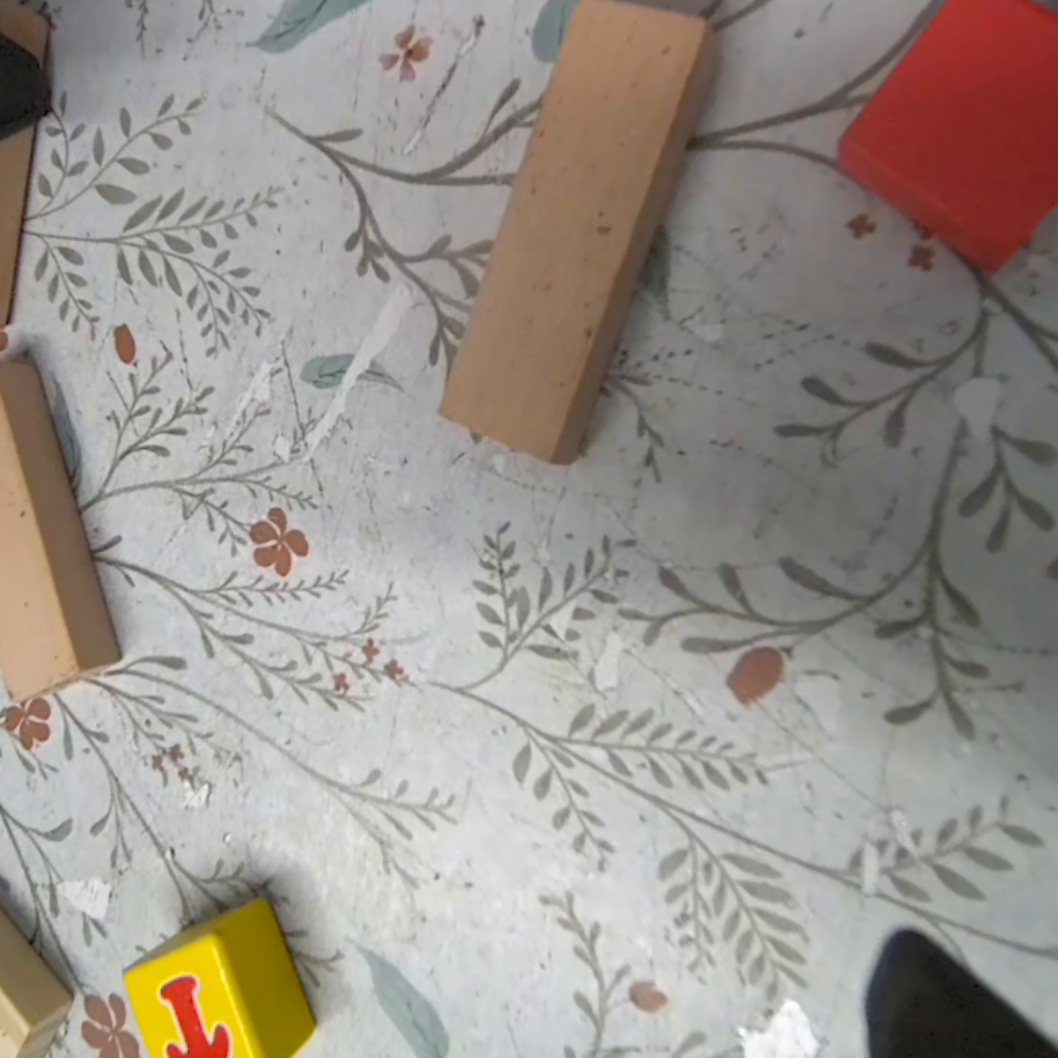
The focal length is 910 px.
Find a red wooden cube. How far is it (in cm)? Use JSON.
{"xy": [1001, 104], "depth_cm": 13.4}
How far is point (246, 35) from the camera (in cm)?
20.9
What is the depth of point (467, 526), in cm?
18.5
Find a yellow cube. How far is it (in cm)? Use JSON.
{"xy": [217, 991], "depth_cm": 18.6}
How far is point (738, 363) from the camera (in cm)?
16.4
